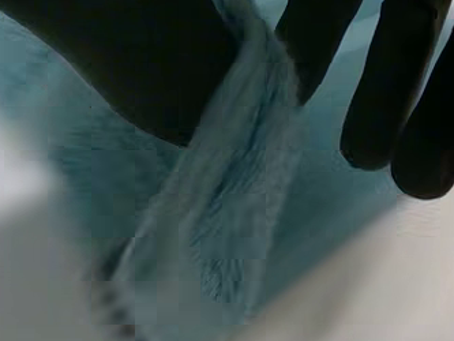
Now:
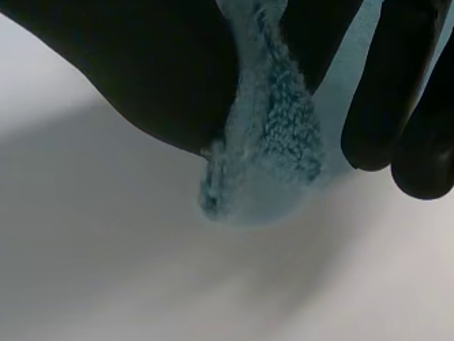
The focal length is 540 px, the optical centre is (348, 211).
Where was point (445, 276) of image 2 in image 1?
out of view
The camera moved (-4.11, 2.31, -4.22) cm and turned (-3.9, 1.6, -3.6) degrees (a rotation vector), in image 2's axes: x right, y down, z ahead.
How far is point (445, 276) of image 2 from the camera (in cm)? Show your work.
Same point in image 1: out of view, so can't triangulate
Depth ≈ 28.8 cm
